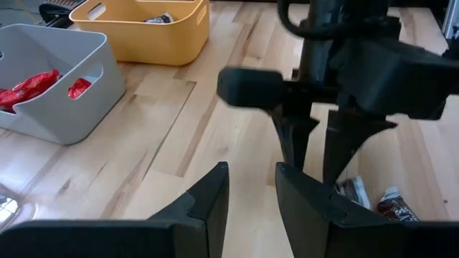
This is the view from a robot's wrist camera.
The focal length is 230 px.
**Question:** How far forward of the tool tip is the white bin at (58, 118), along the tool axis? (Unit: centimeters) Number only.
**Answer:** 15.1

**Question:** Is the target, the white bin, left or right of where the fingers are?
**Answer:** left

